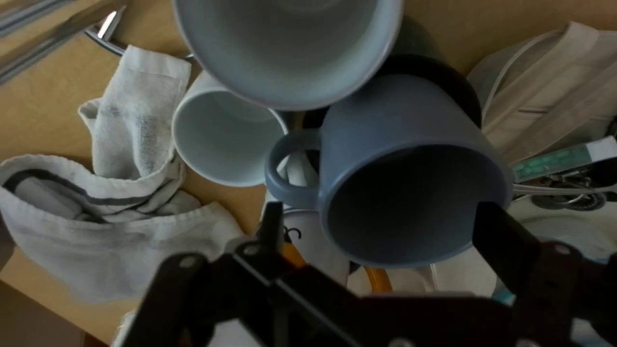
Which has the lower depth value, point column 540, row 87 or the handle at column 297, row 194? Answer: Of point column 540, row 87 and the handle at column 297, row 194, the lower depth value goes to the handle at column 297, row 194.
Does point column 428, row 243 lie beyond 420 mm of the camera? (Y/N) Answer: N
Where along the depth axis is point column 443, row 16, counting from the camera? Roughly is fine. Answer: From where the picture was taken, point column 443, row 16 is about 250 mm away.
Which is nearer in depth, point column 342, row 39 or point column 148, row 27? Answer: Between point column 342, row 39 and point column 148, row 27, the one more in the foreground is point column 342, row 39.
